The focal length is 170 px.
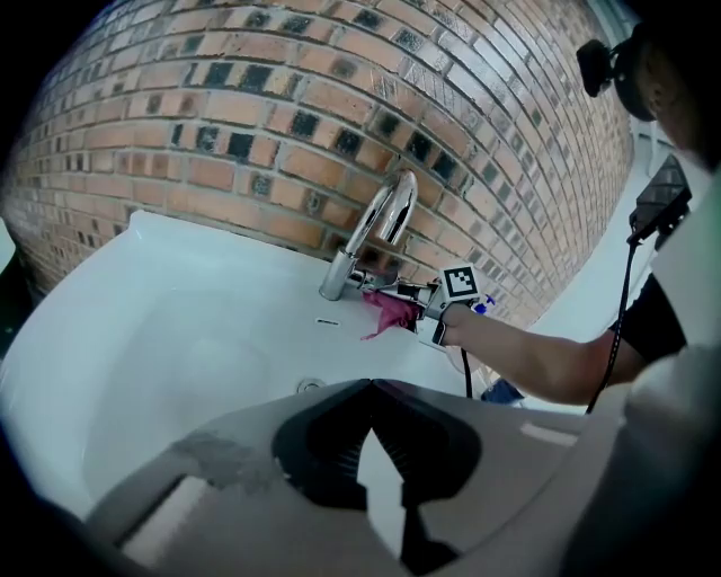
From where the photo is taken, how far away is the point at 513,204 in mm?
340

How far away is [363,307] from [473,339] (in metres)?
0.235

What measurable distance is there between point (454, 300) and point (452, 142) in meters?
0.310

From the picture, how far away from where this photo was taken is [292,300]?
1.040ft

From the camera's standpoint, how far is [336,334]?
1.083 ft

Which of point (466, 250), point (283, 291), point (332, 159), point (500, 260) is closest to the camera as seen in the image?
point (332, 159)

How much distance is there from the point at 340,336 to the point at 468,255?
400 mm

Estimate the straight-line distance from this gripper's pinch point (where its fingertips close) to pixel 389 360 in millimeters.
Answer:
263

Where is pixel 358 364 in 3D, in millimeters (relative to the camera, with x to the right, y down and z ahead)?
(-10, 145, 322)

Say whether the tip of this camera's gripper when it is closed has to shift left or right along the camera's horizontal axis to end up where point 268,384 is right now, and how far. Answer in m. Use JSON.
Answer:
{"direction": "left", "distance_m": 0.164}

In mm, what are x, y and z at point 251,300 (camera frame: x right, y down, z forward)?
(-205, 16, 279)

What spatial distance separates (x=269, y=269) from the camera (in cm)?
32.2

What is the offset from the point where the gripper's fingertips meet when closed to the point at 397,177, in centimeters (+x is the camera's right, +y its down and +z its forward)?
(3.0, -18.3, 6.0)

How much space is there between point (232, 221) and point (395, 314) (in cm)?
38.5

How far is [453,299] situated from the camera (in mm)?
269

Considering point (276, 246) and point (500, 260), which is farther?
point (500, 260)

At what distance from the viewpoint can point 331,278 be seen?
0.327 meters

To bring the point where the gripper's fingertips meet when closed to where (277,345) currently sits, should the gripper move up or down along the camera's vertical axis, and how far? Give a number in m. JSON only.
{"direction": "down", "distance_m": 0.041}

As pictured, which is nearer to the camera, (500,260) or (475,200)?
(475,200)

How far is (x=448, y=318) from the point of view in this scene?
277 mm

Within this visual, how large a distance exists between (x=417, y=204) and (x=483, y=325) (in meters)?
0.268

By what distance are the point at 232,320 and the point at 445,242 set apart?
1.595ft

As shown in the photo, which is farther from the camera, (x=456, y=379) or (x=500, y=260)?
(x=500, y=260)

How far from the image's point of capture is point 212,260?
0.871 feet

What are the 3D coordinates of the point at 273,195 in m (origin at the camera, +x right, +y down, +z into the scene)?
(-0.169, -0.180, 0.271)

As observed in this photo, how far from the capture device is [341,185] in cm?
28.4

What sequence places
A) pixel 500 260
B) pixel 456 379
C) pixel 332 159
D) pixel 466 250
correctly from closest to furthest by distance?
pixel 332 159, pixel 456 379, pixel 466 250, pixel 500 260
